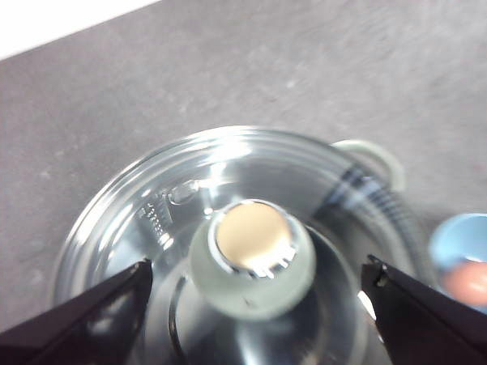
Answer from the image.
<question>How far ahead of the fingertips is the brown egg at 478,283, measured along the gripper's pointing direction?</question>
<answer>Roughly 17.7 centimeters.</answer>
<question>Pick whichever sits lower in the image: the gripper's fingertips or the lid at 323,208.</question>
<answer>The gripper's fingertips.</answer>
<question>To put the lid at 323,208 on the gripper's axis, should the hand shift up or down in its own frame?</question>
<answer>Down.</answer>
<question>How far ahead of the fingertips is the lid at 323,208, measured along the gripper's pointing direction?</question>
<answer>Roughly 16.9 centimeters.</answer>
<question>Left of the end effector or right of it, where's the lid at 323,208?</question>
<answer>Right.</answer>
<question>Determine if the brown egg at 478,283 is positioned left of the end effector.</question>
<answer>No.</answer>
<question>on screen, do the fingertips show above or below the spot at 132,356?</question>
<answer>Above.</answer>
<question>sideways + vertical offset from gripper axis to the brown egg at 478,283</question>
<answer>Right by 20.3 centimeters, down by 12.5 centimeters.</answer>
